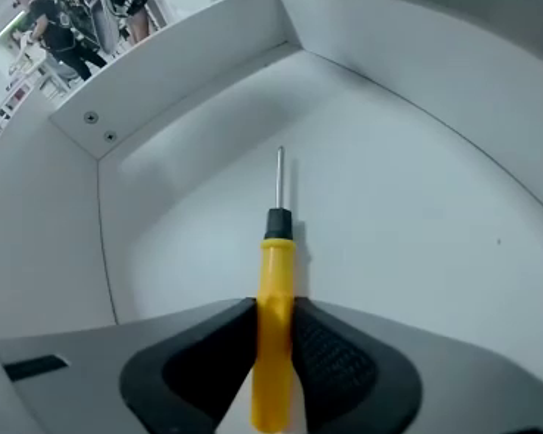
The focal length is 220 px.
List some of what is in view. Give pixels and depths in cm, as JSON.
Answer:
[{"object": "screwdriver", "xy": [274, 268], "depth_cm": 11.5}, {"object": "open drawer", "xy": [459, 217], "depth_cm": 10.8}]

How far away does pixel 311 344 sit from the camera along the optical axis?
3.65 inches

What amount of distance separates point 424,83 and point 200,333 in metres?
0.205

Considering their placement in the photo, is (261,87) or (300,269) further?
(261,87)

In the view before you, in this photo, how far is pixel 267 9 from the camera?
0.644 feet

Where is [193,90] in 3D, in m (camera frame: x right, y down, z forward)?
(-0.097, -0.152, 0.236)

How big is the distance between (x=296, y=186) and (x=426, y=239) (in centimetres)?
8.7

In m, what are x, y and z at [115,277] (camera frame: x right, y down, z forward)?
(-0.126, 0.051, 0.159)

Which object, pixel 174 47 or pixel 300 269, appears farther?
pixel 174 47

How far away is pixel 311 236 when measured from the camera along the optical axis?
0.432 feet

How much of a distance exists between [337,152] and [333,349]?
0.124 metres

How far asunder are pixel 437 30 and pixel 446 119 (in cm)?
6.6

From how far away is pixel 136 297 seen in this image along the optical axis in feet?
0.481

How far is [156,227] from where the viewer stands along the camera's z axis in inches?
6.58

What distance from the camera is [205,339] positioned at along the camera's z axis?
0.073 meters

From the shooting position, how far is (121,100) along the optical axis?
0.654ft

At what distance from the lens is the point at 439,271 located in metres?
0.102
